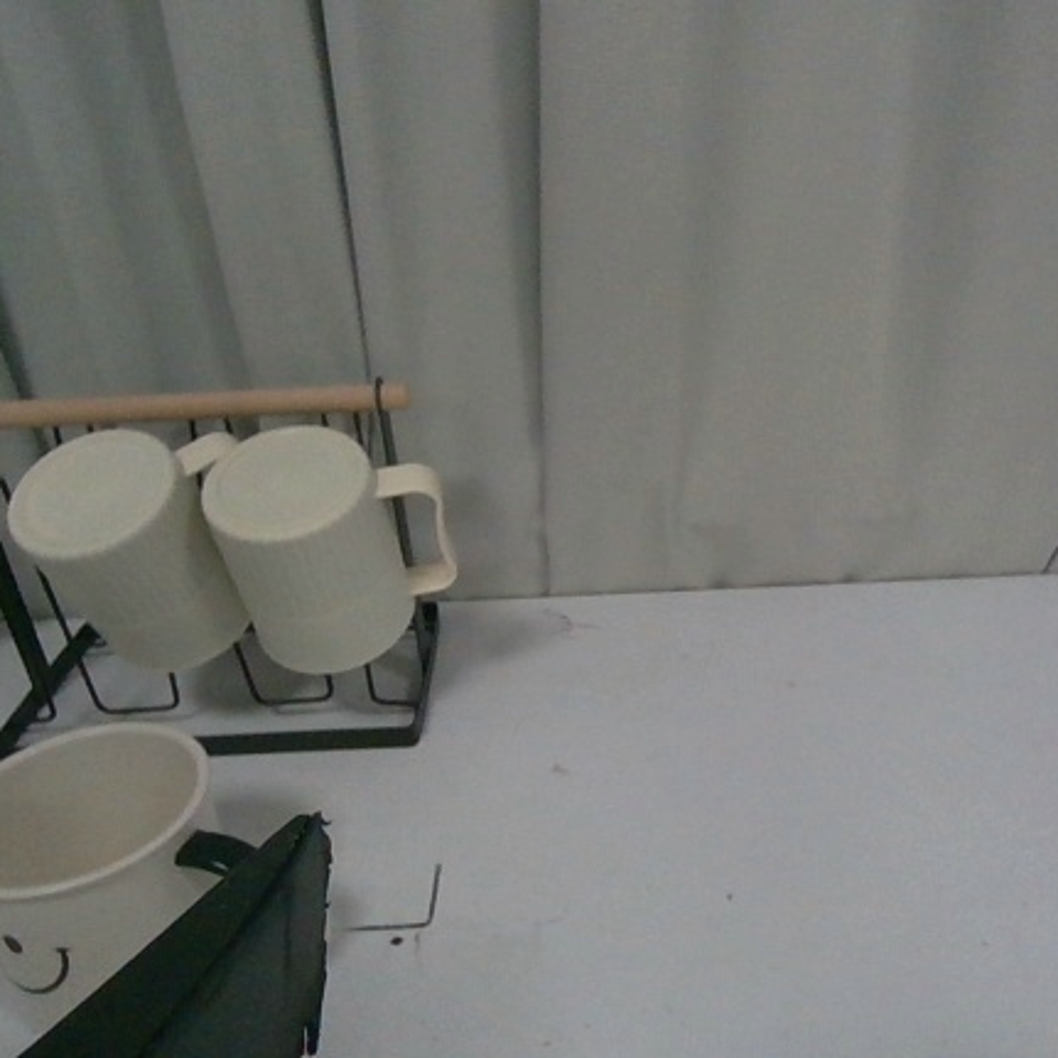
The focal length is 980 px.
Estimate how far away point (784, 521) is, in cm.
60.8
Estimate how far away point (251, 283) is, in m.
0.503
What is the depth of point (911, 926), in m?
0.407
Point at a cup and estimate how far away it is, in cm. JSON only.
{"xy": [293, 501], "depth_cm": 42.4}
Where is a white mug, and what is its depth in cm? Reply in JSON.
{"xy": [62, 840], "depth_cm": 39.0}
